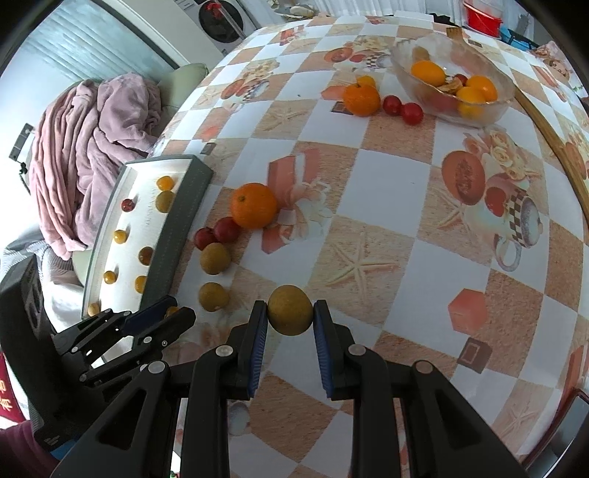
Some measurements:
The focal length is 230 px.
Query: Distance from point <318, 191> to the mandarin seen at <362, 99> in meters?
Result: Measured point to point, the mandarin seen at <362, 99> and point <318, 191> are 0.098 metres apart.
